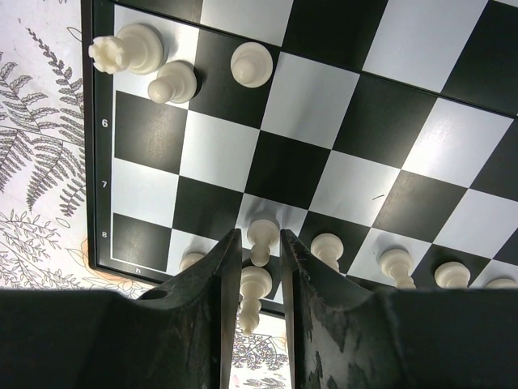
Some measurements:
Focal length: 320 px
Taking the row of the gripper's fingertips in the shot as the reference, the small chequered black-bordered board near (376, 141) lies above it.
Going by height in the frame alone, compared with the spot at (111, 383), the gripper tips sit higher.
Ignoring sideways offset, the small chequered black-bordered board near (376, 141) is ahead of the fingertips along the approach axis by 21 mm.
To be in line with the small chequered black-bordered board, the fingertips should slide 50 mm to the right.
